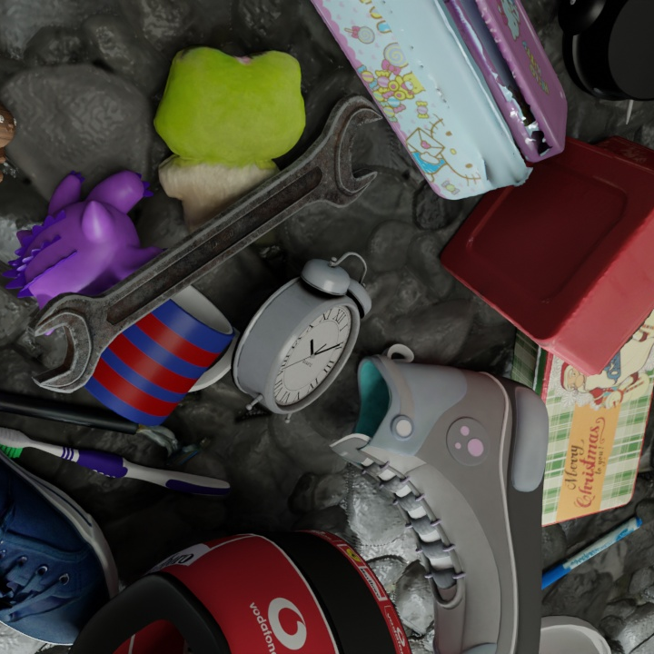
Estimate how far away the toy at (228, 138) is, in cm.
50.5
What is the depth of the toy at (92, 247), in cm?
48.4
